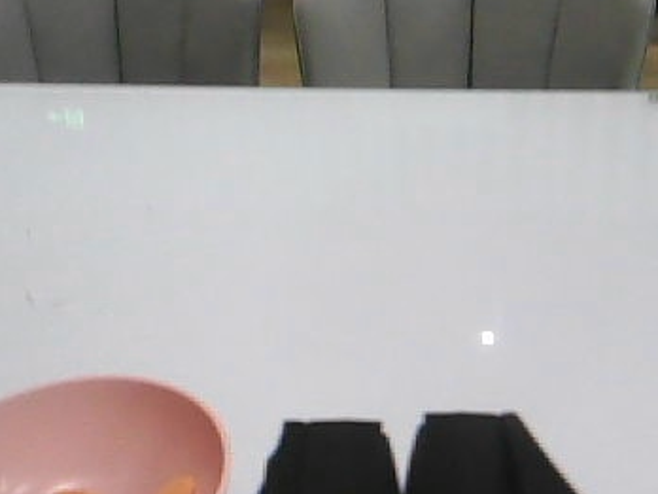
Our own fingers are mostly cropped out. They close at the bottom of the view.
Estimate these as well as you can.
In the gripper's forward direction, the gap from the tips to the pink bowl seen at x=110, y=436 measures 266 millimeters.
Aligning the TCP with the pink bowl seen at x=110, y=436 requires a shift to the left.
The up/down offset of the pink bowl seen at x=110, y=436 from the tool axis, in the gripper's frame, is 164 millimeters down.
